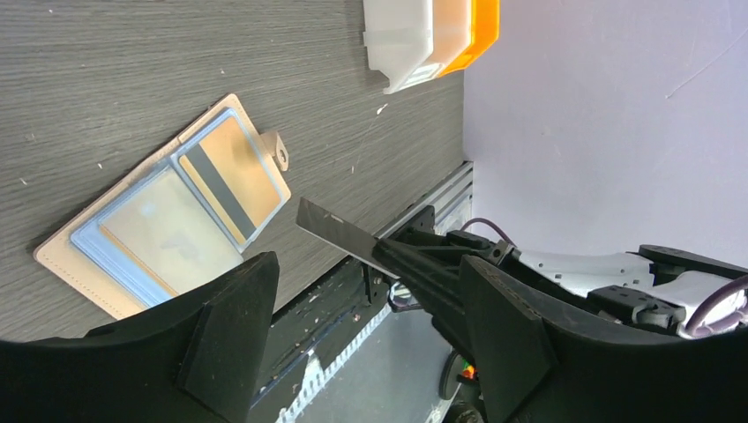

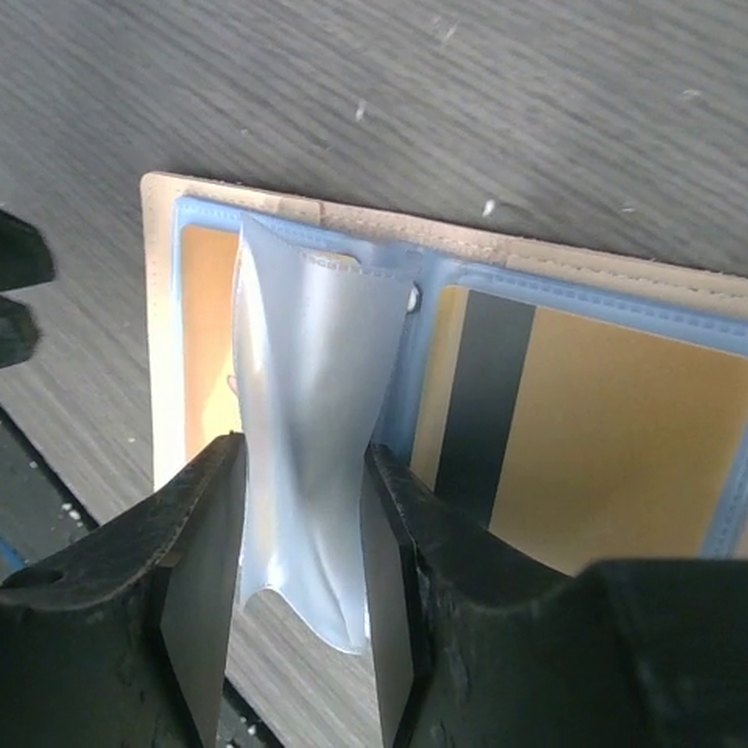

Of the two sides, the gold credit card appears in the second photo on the right.
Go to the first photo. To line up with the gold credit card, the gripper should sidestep left.
